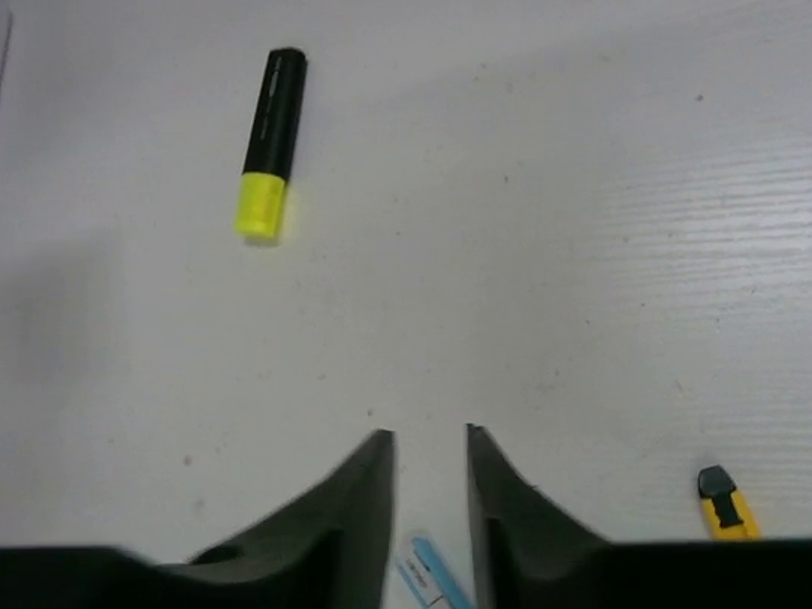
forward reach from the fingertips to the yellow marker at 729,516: 15 mm
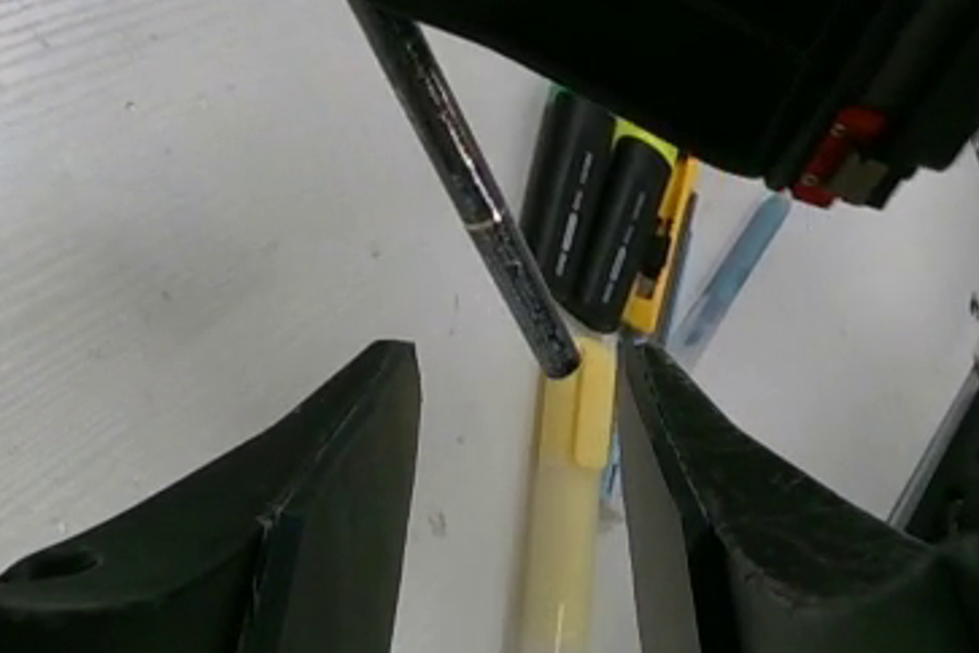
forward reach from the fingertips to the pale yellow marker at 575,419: 94 mm
